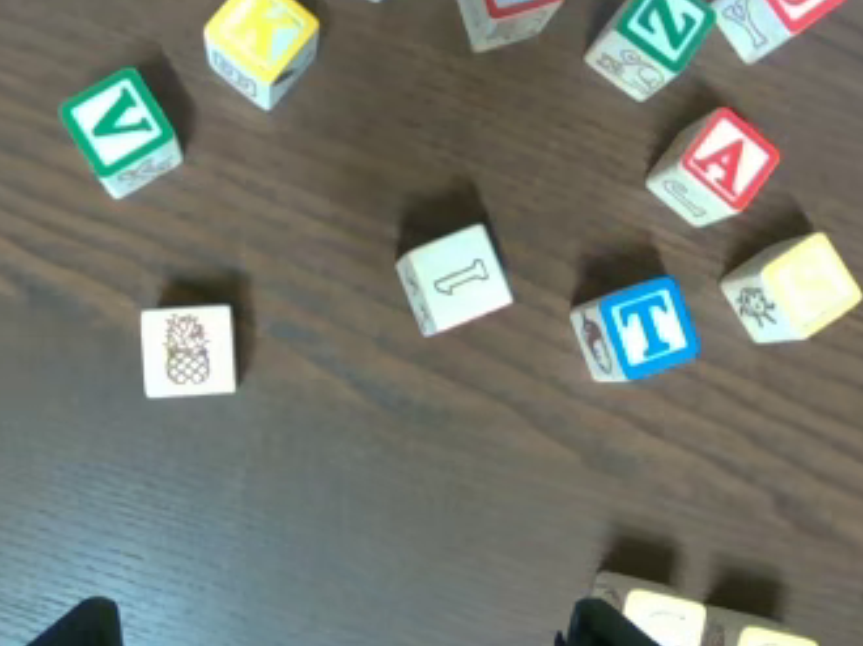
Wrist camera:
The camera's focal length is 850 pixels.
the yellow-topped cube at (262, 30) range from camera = 29.6cm
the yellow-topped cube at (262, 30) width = 3.4cm
